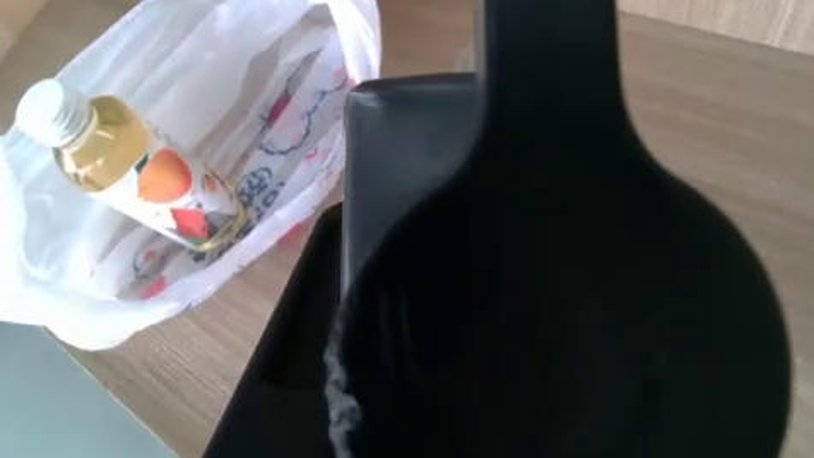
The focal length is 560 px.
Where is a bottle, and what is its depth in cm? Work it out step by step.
Position in the image: (120, 161)
Edges: (101, 200), (156, 131)
Size in the image = √((156 − 101)² + (200 − 131)²) = 88 px
True size ≈ 6.1 cm
Distance = focal length × true size ÷ size in the image = 560 × 6.1 ÷ 88 = 38.8 cm
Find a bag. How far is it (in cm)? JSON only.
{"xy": [235, 58], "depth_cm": 50.4}
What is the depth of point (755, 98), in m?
0.398
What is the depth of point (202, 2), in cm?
45.7
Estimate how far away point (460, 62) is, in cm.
48.9
